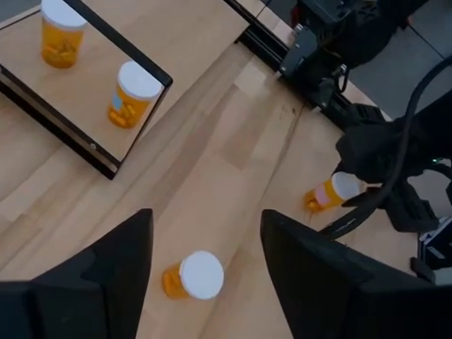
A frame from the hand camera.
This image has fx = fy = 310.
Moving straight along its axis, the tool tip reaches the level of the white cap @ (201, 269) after 15.2 cm.
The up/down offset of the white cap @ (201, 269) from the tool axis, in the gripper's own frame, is 13.6 cm down.
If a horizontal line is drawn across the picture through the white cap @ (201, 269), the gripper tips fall above it.
